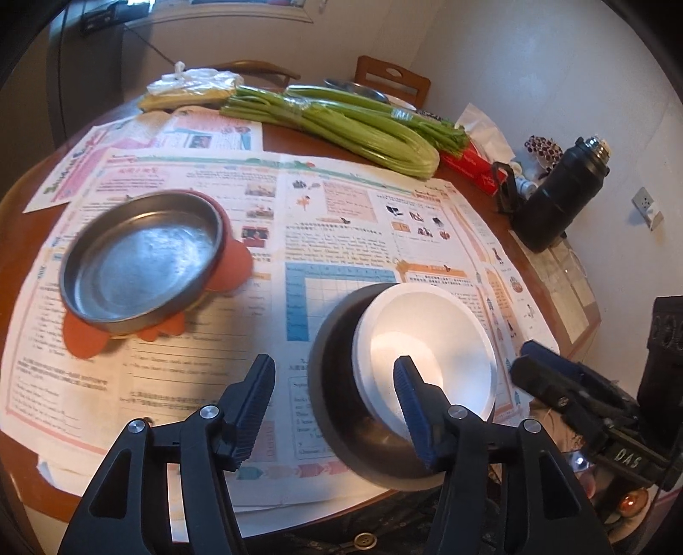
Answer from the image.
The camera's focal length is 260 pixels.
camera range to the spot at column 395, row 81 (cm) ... 98
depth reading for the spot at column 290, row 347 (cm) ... 19
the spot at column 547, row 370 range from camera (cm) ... 11
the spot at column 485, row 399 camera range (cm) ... 15
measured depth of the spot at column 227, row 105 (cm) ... 37
